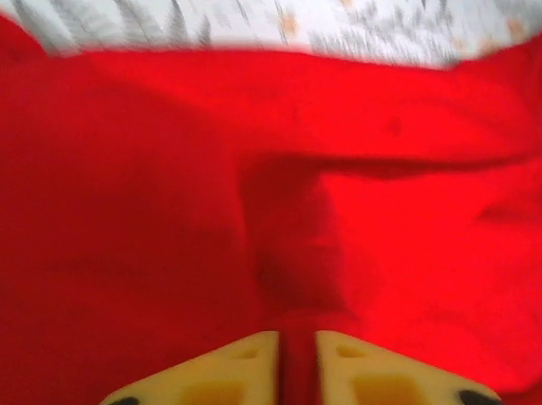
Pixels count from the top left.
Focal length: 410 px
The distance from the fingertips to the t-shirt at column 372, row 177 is eighteen centimetres.
